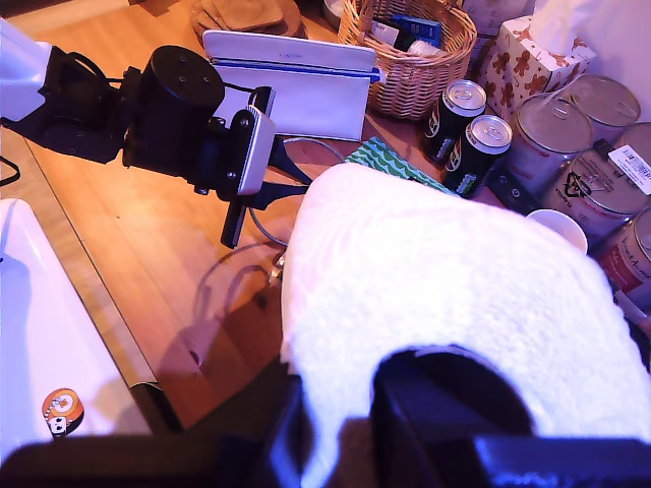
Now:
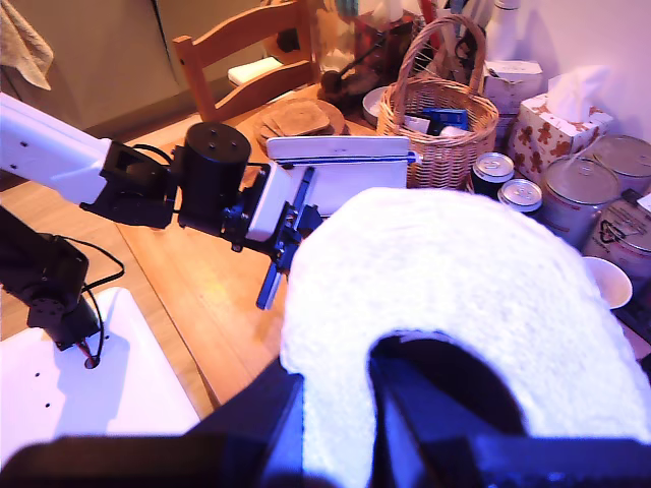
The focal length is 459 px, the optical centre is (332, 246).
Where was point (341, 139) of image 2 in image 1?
[296, 43]
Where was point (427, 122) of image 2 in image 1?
[396, 32]
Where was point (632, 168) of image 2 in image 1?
[607, 115]
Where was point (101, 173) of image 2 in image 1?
moved
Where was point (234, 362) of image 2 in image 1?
[155, 297]
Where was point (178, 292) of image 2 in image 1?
[89, 210]
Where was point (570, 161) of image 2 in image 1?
[546, 100]
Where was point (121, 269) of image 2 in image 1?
[15, 173]
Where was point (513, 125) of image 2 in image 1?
[489, 48]
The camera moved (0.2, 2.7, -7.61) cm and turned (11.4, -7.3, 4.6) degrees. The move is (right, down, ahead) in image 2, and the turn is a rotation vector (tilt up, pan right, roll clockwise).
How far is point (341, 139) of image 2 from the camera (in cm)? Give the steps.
In image 1: (296, 43)
Lens distortion: small
Corrected for the turn = (296, 43) rotated by (-11.4, 7.3, -4.6) degrees = (344, 146)
Disparity in y = 146 - 139 = 7 px, too small to triangulate
Estimated depth ≈ 70.8 cm
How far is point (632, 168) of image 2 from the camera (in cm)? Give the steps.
In image 1: (607, 115)
Lens distortion: small
Corrected for the turn = (607, 115) rotated by (-11.4, 7.3, -4.6) degrees = (671, 178)
Disparity in x = 671 - 632 = 39 px
Pixels from centre = 671 - 332 = 339 px
Depth = (focal length * move right - pixels from centre * move ahead) / disparity = (459 * 0.2 - 339 * (-7.61)) / 39 = (91.8 - (-2579.79)) / 39 = 2671.59 / 39 = 68.5 cm
